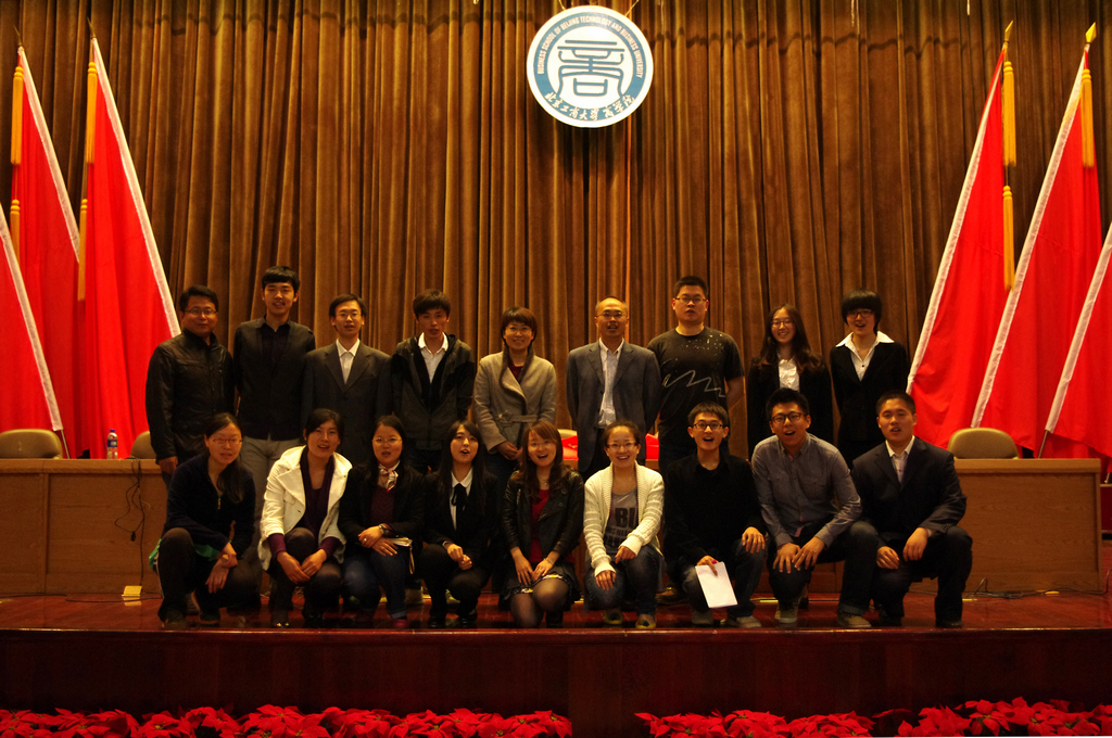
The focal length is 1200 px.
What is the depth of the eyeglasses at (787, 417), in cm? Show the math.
Edges: (770, 422), (803, 413)
Real size ≈ 15.9 cm
Apparent size = √((803 − 770)² + (422 − 413)²) = 34 px
Distance = focal length × real size / apparent size = 1200 × 15.9 / 34 = 561.2 cm
